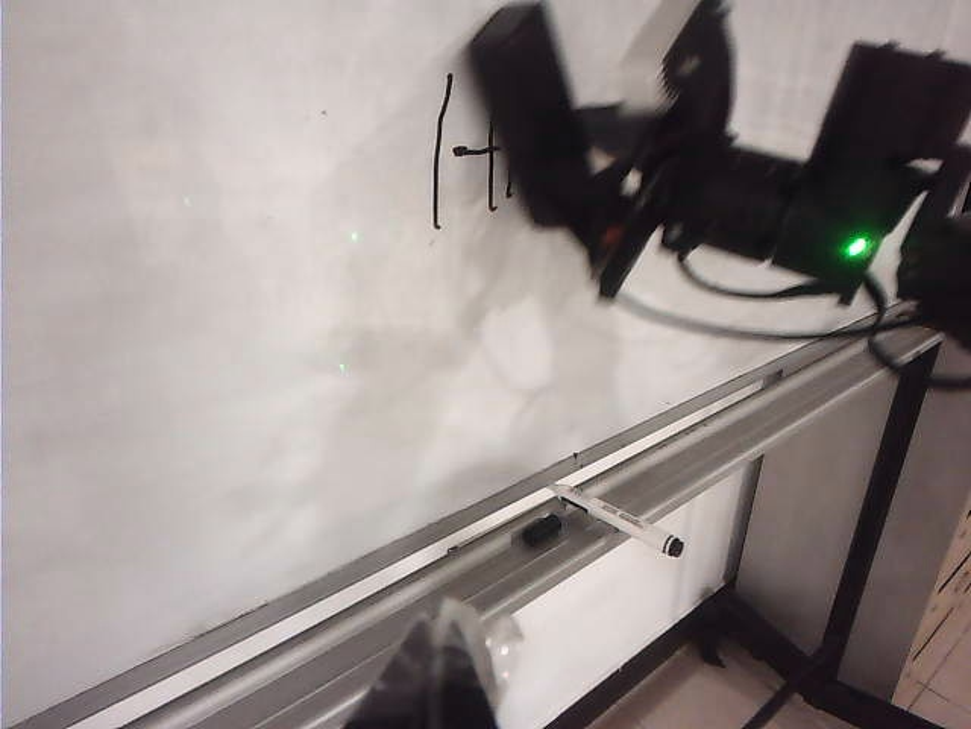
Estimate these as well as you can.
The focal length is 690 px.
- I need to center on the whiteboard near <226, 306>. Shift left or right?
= left
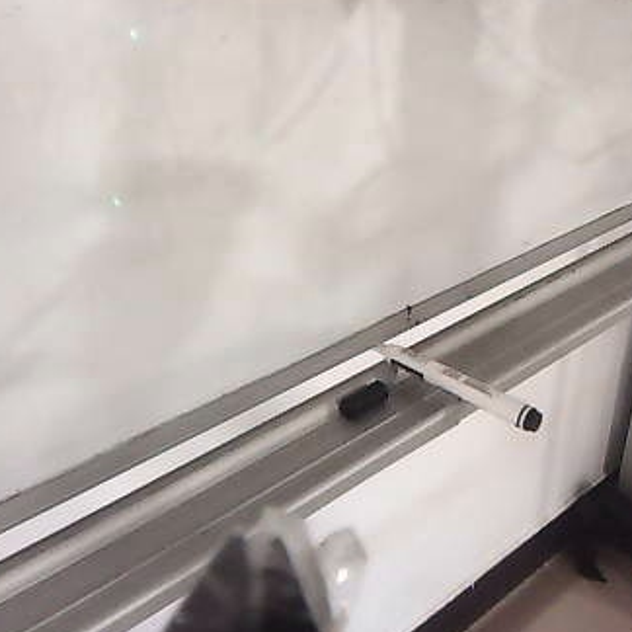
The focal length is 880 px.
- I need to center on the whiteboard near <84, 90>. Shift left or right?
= left
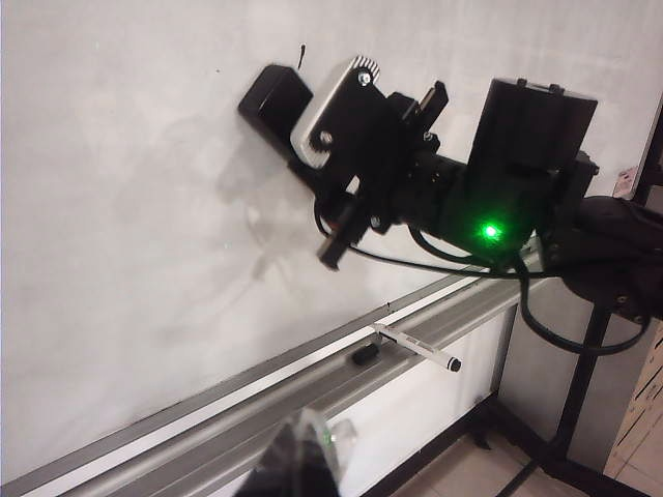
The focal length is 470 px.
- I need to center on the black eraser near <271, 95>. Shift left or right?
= left
